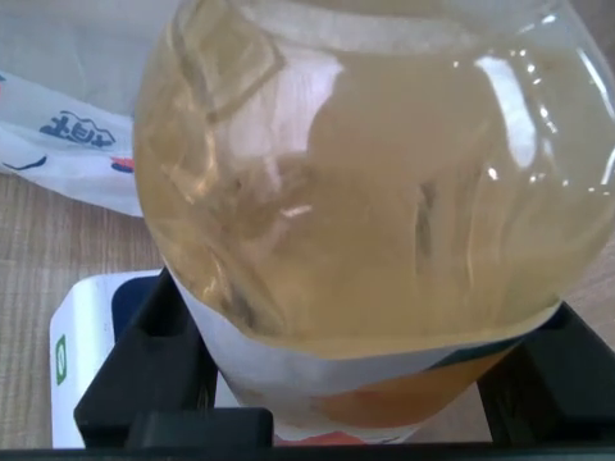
The depth of the point at (x=109, y=304) is 6.2 inches.
The scanner seen at (x=81, y=346) lies at roughly 6.0 inches from the camera.
In the comparison between the point at (x=54, y=181) and the point at (x=73, y=252), the closer to the camera is the point at (x=54, y=181).
